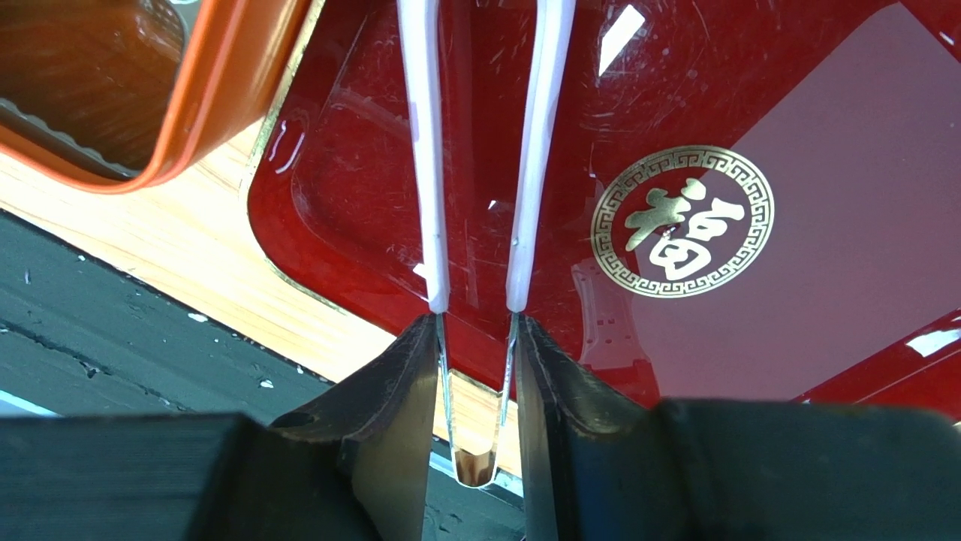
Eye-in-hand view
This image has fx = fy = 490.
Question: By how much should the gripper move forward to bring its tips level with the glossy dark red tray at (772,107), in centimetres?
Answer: About 3.6 cm.

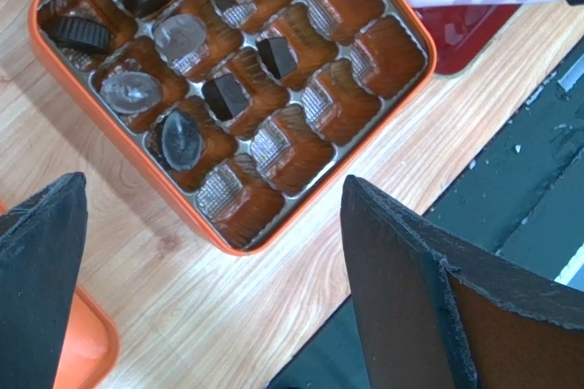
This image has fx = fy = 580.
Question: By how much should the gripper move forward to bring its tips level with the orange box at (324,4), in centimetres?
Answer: About 21.2 cm.

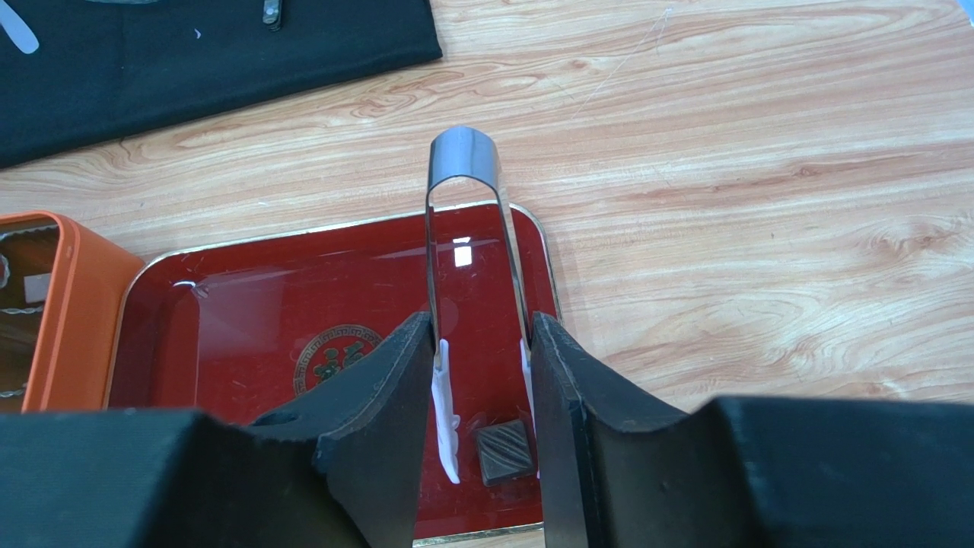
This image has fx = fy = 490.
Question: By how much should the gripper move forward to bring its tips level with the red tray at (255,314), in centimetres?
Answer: About 7.9 cm.

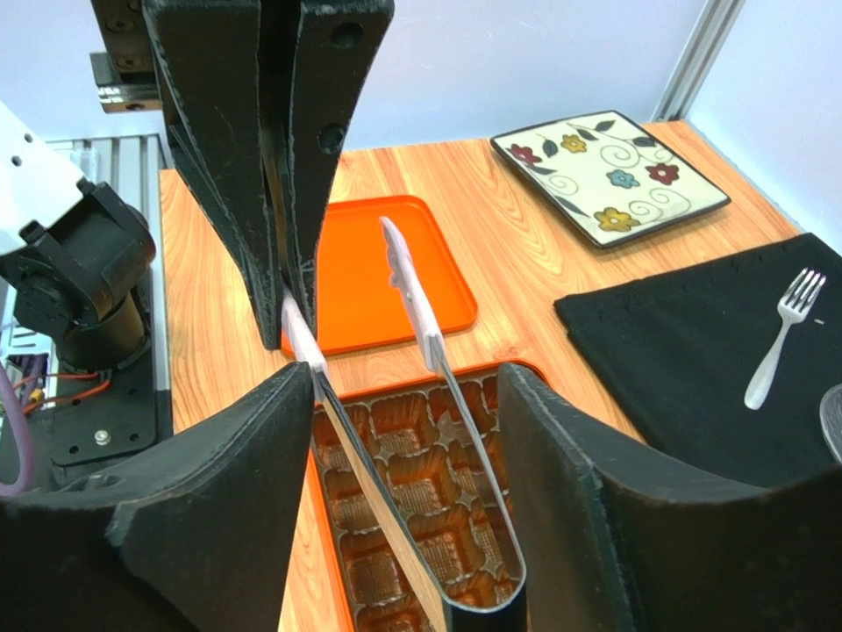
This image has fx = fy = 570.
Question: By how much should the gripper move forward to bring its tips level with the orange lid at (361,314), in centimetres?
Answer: About 24.4 cm.

